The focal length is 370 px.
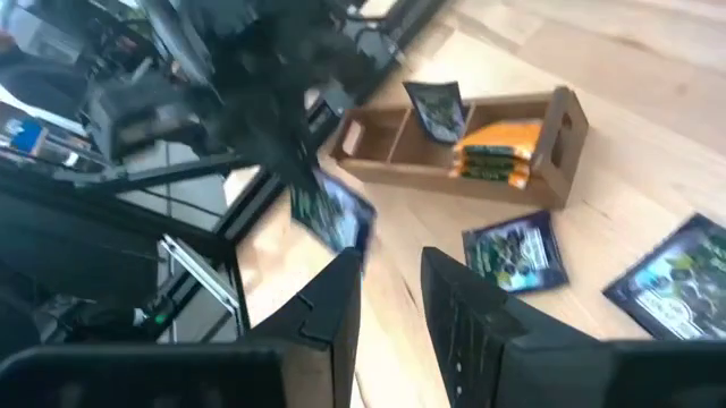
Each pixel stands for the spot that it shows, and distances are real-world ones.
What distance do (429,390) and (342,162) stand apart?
9.80 inches

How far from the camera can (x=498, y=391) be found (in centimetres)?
6.4

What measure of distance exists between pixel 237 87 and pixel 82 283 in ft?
1.715

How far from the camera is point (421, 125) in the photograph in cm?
38.8

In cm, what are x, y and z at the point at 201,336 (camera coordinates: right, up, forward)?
(-24.9, -20.7, 57.9)

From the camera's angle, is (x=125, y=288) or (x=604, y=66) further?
(x=125, y=288)

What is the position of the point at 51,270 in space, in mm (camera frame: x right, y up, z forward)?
(-429, -92, 510)

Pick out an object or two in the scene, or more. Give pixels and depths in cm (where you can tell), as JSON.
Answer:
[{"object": "dark blue square tea sachet", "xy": [335, 215], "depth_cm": 24.5}, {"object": "brown wooden divided box", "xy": [455, 143]}]

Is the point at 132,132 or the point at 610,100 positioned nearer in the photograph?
the point at 132,132

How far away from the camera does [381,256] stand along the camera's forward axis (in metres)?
0.398

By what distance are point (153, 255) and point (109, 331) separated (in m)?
0.178

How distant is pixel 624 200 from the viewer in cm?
26.4

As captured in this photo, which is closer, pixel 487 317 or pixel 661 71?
pixel 487 317

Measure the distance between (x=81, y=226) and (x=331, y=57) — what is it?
0.429m

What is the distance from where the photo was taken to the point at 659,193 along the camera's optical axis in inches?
9.91

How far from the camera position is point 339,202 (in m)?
0.243

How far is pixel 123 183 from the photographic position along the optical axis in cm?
47.3

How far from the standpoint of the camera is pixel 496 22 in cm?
41.8
